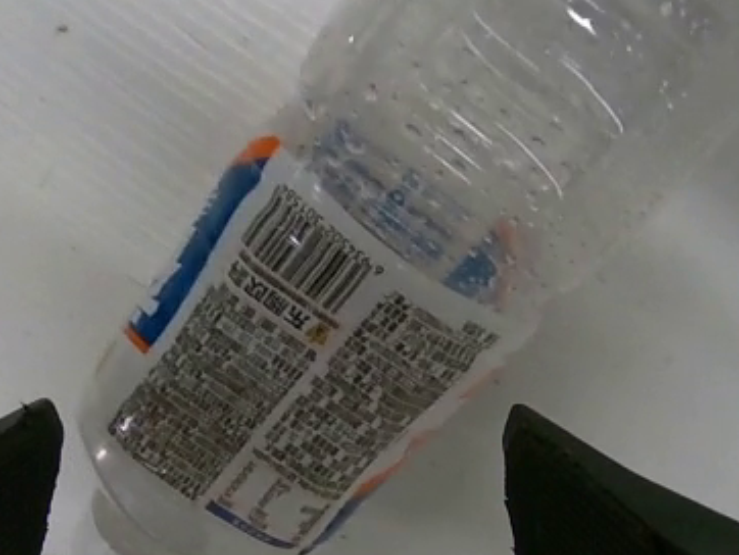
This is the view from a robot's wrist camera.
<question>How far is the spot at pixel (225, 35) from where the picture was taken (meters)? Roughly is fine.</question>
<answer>0.19 meters</answer>
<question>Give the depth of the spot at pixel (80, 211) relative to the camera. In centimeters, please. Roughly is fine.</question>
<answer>21 centimeters</answer>
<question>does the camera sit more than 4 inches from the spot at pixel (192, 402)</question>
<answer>yep</answer>
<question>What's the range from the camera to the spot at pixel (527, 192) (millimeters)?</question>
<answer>135 millimeters</answer>
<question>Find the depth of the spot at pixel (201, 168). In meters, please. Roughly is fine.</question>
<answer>0.20 meters</answer>
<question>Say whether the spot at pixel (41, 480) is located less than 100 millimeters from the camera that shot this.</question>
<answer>nope</answer>
